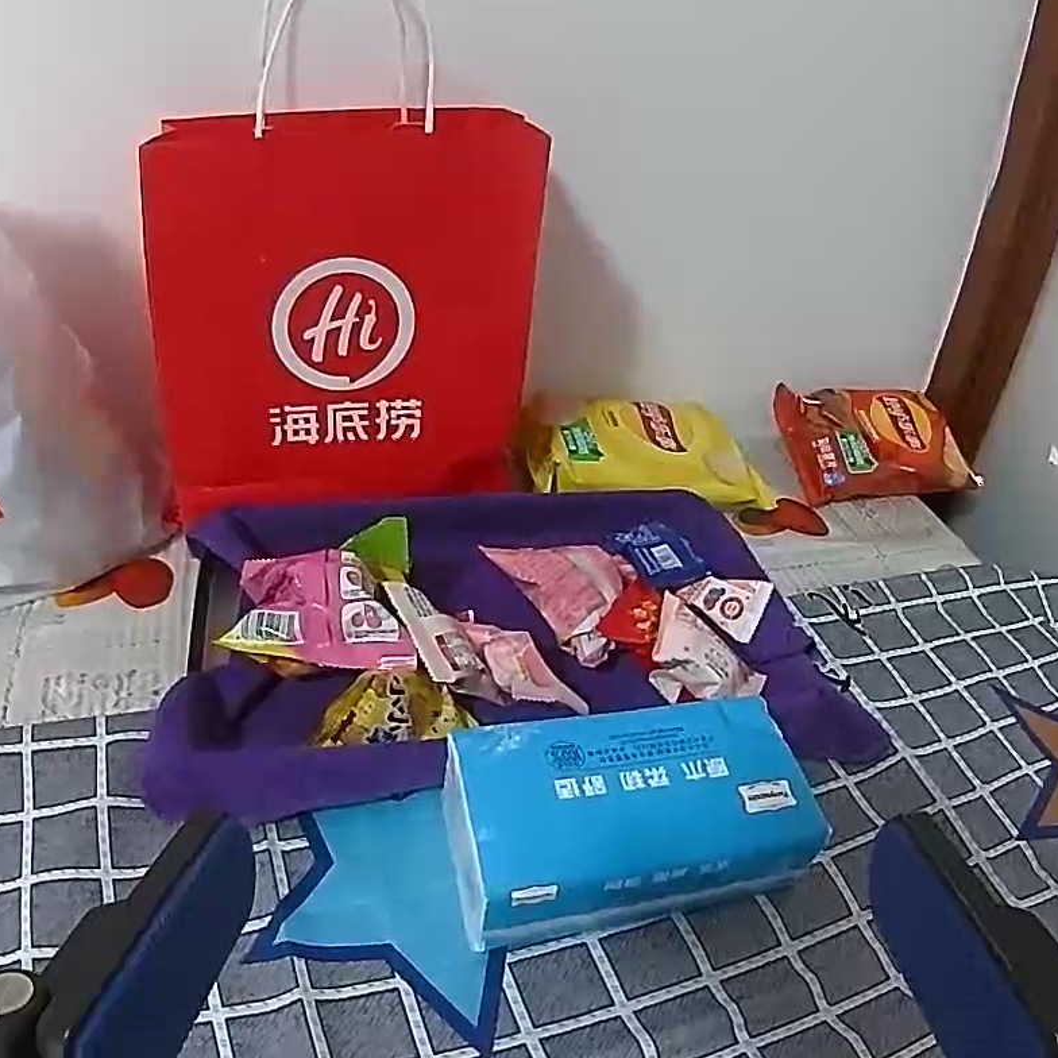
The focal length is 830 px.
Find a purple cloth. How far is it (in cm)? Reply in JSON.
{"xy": [227, 741], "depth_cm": 38.8}
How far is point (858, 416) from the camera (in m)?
0.69
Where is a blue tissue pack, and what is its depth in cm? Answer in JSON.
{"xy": [594, 821], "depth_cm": 33.1}
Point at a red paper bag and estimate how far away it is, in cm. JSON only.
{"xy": [340, 266], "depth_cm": 43.1}
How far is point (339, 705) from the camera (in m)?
0.38
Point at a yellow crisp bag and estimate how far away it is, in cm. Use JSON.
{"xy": [617, 443], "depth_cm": 60.1}
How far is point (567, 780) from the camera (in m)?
0.34
